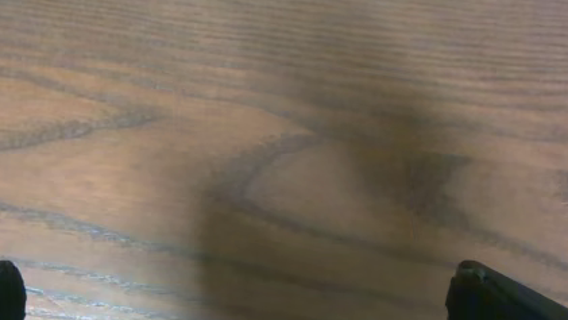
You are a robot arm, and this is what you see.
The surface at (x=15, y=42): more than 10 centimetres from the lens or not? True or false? True.
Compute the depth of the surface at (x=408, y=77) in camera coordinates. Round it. 25 centimetres.
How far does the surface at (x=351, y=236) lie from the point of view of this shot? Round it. 21 centimetres.
